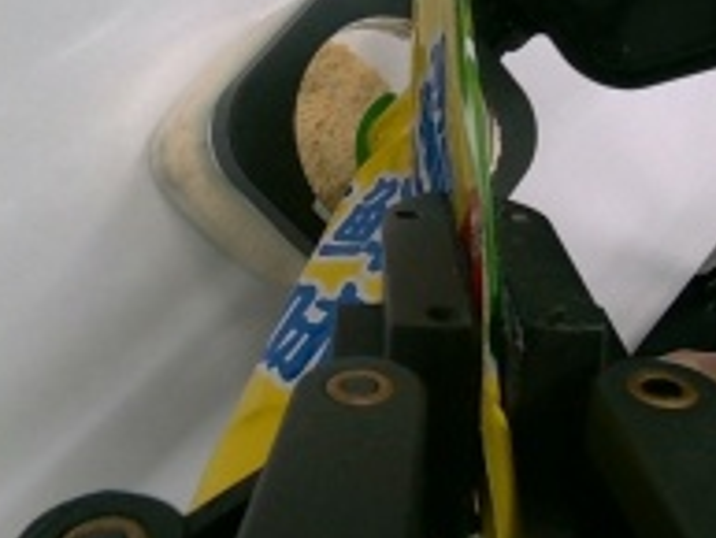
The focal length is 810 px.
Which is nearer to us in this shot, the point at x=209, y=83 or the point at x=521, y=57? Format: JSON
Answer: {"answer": "point at x=209, y=83"}
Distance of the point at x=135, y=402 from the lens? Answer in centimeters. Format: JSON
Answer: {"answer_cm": 25.7}
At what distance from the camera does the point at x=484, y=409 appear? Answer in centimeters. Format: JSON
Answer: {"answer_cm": 8.3}
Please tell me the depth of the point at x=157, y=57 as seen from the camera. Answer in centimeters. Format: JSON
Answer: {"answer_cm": 25.4}
